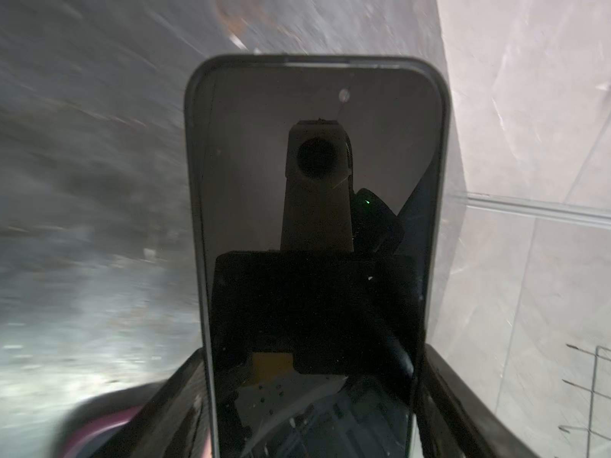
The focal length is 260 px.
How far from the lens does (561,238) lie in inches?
27.68

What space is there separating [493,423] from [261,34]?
18.5 cm

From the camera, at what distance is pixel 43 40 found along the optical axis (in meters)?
0.087

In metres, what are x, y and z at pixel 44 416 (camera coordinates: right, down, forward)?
(-0.105, 0.070, 0.110)

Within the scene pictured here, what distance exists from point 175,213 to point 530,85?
57.4 cm

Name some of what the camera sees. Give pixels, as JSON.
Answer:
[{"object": "dark phone case", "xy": [194, 166]}, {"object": "black phone", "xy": [316, 178]}]

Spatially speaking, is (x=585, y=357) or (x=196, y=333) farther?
(x=585, y=357)

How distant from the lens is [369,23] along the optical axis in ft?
0.718

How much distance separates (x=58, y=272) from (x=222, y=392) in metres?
0.078

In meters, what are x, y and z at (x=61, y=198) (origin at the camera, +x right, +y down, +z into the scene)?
(-0.092, -0.011, 0.099)

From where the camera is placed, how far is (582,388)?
609mm

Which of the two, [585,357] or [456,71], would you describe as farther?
[585,357]

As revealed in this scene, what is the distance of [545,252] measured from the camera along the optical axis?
2.346 feet

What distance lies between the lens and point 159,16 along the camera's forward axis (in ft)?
0.355

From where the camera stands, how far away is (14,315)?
0.097 meters

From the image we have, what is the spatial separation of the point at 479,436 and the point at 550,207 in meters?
0.939

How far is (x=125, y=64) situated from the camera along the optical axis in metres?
0.104

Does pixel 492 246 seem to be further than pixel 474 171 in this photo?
Yes
